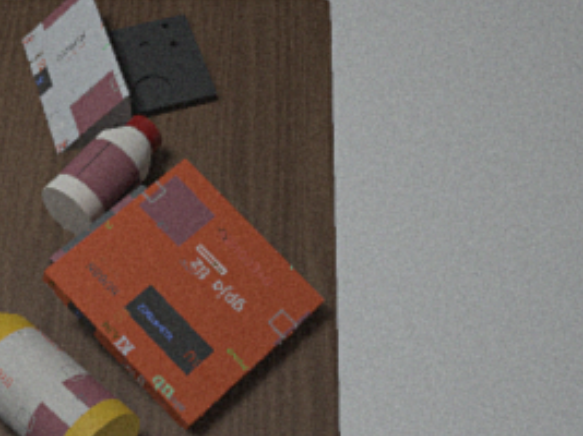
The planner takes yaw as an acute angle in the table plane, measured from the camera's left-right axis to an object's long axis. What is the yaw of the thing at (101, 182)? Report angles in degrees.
57
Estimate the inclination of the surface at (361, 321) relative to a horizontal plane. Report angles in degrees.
0
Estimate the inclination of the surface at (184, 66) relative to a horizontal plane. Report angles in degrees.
0
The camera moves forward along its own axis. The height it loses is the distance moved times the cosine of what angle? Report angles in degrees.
39
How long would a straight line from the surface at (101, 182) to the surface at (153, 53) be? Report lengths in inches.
6.8
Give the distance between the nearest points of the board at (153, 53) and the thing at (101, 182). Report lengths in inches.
1.1
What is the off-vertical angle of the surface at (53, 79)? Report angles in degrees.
54
